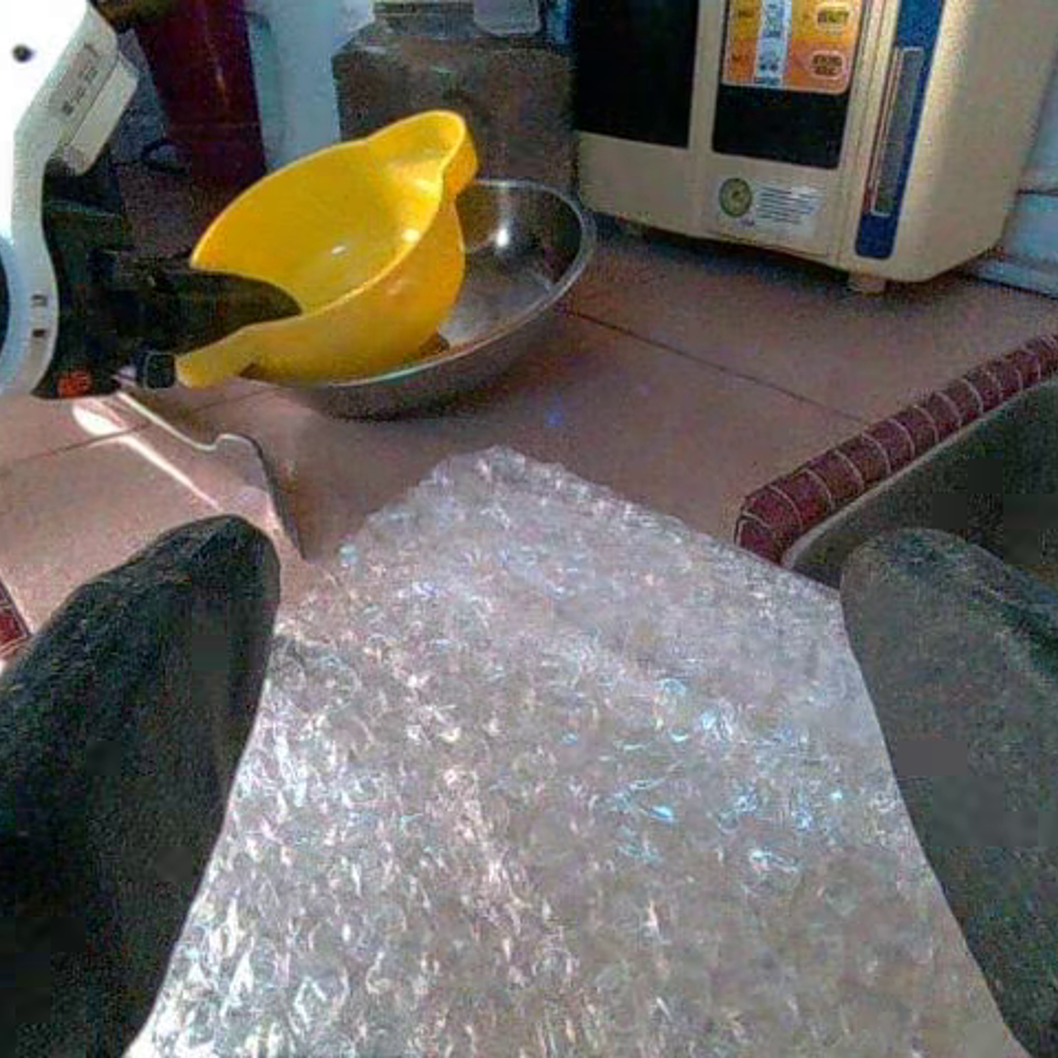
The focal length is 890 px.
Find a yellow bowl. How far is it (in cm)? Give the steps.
Location: (347, 245)
Endpoints: (195, 254), (461, 244)
Apparent size = sqrt((461 - 195)^2 + (254 - 244)^2) = 266 px
Physical size ≈ 10.7 cm
Distance from the camera = focal length * physical size / apparent size = 890 * 10.7 / 266 = 35.8 cm
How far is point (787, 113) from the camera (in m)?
0.43
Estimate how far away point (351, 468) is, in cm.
32.1
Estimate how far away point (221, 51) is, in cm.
65.8
